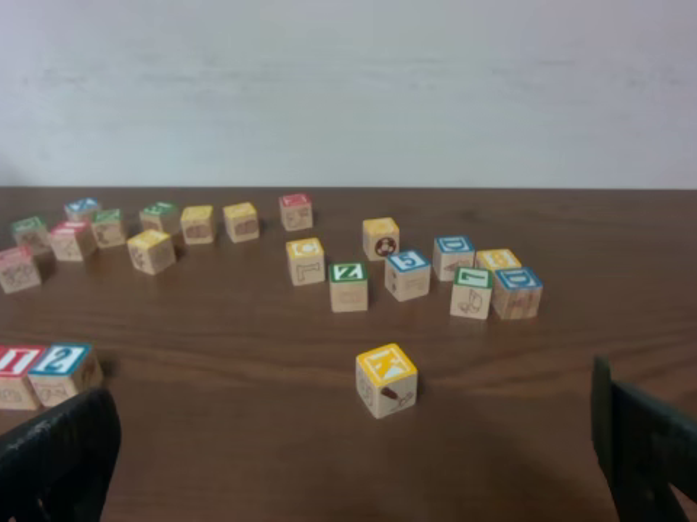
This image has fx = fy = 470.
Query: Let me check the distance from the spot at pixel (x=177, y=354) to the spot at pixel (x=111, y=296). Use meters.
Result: 0.115 meters or so.
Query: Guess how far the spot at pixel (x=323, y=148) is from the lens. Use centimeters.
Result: About 59.9 centimeters from the camera.
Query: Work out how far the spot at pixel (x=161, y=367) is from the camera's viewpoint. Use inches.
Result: 13.6 inches, roughly.
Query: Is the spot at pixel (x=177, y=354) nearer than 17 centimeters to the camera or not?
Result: no
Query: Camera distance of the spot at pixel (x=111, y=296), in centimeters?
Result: 42.5 centimeters or so.
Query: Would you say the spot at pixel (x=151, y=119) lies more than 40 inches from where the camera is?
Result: no
